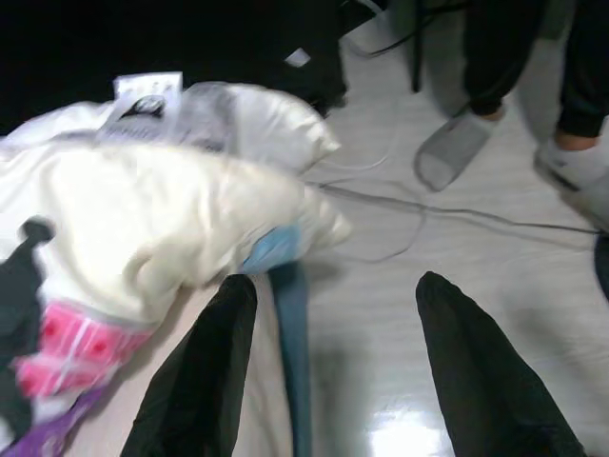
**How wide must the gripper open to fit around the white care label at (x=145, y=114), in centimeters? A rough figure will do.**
6

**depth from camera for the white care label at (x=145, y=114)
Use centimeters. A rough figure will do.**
33

